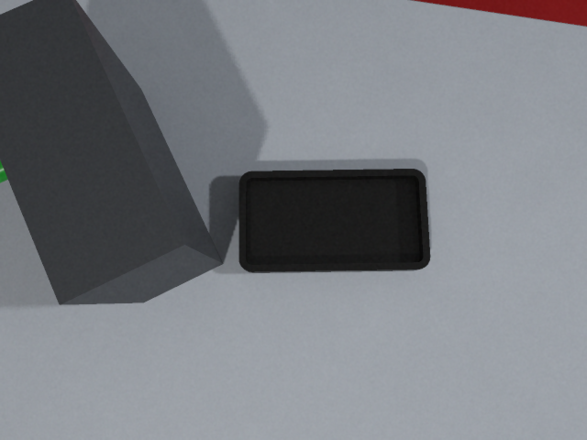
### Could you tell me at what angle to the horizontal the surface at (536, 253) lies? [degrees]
0°.

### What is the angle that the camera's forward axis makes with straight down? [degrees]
9°.

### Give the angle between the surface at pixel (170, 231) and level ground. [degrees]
0°.

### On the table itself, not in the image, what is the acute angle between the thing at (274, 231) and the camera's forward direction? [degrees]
90°.

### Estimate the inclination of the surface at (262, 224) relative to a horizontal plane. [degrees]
0°.

